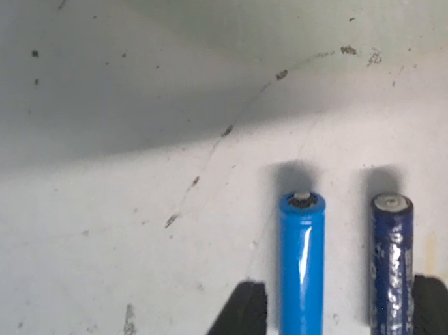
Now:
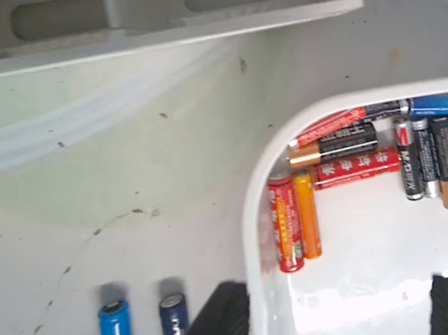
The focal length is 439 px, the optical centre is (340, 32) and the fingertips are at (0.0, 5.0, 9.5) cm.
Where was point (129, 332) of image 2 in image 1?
[322, 242]
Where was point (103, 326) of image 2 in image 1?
[286, 228]
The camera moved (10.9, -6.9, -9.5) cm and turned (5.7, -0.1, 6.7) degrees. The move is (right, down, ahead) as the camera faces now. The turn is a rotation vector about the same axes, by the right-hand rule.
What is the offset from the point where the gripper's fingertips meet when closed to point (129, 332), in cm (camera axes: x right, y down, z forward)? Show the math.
Match in image 1: (322, 242)
Lens distortion: small
With the camera's turn undone = (322, 242) rotated by (-5.7, 0.1, -6.7) degrees = (350, 299)
Shift in x = 350 − 129 = 221 px
Pixels from centre = 350 − 340 = 10 px
Depth = (focal length × move right − pixels from centre × move ahead) / shift = (439 × 10.9 − 10 × (-9.5)) / 221 = (4785.1 − (-95)) / 221 = 4880.1 / 221 = 22.1 cm
Right of the camera ≈ -10.6 cm
Down from the camera ≈ 14.1 cm
From the fingertips = (right, down, depth) − fingertips = (-10.6, 14.1, 22.1) − (0.0, 5.0, 9.5) = (-10.6, 9.1, 12.6) cm
Between the fingers? no
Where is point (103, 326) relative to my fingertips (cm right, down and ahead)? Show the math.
Match in image 1: (286, 228)
Lens distortion: small
With the camera's turn undone = (286, 228) rotated by (-5.7, 0.1, -6.7) degrees = (311, 288)
Shift in x = 311 − 103 = 208 px
Pixels from centre = 311 − 340 = -29 px
Depth = (focal length × move right − pixels from centre × move ahead) / shift = (439 × 10.9 − (-29) × (-9.5)) / 208 = (4785.1 − 275.5) / 208 = 4509.6 / 208 = 21.7 cm
Right of the camera ≈ -11.7 cm
Down from the camera ≈ 13.6 cm
From the fingertips = (right, down, depth) − fingertips = (-11.7, 13.6, 21.7) − (0.0, 5.0, 9.5) = (-11.7, 8.6, 12.2) cm
Between the fingers? no
